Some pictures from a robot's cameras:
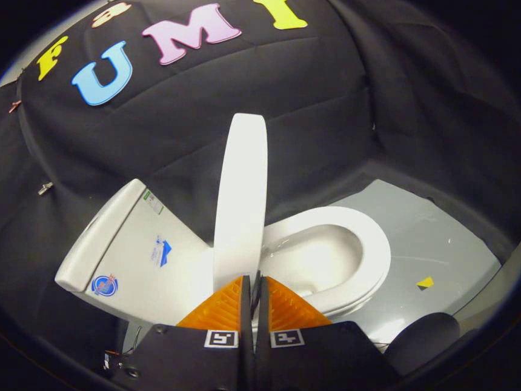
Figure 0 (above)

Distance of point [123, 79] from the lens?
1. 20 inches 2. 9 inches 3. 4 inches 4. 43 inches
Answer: 1
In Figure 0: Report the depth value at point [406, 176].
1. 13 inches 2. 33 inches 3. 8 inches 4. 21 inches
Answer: 2
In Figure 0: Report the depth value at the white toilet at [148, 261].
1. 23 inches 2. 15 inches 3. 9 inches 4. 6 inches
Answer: 2
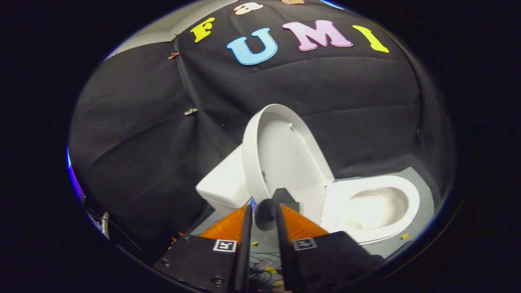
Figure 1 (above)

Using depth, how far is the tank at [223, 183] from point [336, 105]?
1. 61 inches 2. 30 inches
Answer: 2
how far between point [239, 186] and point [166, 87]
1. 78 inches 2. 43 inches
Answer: 2
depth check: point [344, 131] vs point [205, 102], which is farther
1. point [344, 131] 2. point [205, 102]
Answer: 2
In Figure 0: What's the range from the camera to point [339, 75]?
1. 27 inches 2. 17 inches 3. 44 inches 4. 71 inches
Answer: 1
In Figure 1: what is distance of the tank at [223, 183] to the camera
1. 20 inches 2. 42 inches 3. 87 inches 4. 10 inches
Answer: 4
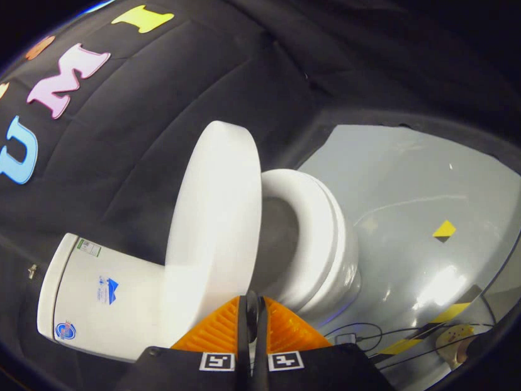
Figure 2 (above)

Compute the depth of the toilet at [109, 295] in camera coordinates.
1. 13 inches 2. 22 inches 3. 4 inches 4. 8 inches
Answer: 1
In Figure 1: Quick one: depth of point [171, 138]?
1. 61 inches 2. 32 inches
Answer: 2
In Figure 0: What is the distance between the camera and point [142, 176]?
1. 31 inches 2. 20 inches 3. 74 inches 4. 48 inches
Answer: 1
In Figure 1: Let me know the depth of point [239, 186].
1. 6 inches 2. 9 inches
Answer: 2
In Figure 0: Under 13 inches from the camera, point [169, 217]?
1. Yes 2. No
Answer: 2
